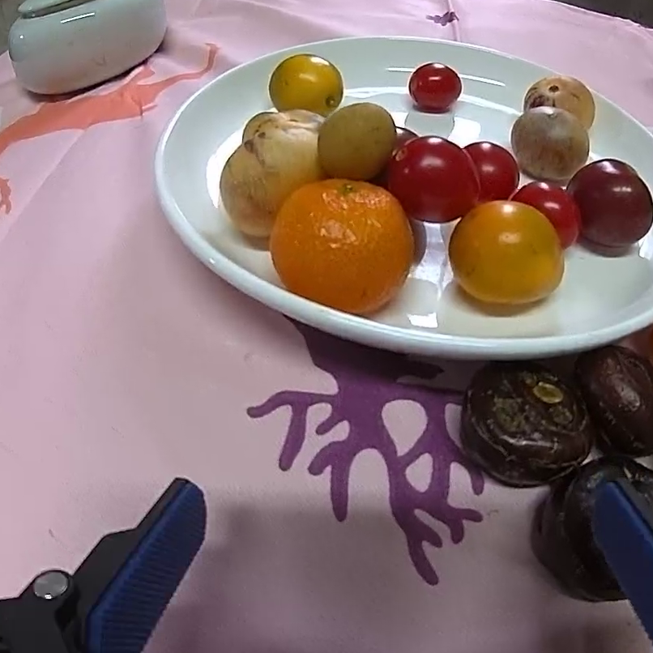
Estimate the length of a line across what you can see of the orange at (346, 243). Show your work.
Actual size ≈ 4.6 cm
Edge pixels: (276, 218), (410, 266)
Size in pixels = √((410 - 276)² + (266 - 218)²) = 142 px
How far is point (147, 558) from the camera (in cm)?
8.1
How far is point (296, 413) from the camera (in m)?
0.157
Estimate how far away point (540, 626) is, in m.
0.123
